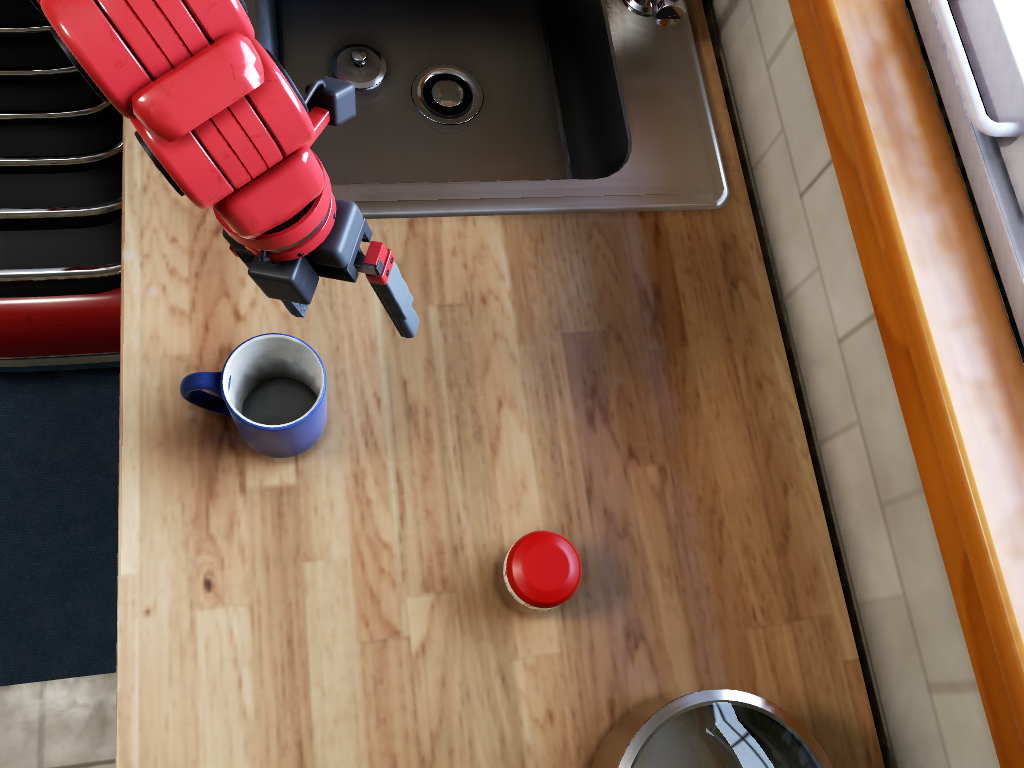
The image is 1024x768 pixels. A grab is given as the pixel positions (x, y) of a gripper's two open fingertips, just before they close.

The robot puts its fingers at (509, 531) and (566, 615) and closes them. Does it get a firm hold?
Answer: Yes

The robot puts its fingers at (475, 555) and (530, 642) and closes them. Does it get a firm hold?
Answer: No

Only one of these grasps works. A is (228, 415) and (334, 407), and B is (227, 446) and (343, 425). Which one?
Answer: A

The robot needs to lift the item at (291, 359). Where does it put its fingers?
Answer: [[229, 429], [333, 405]]

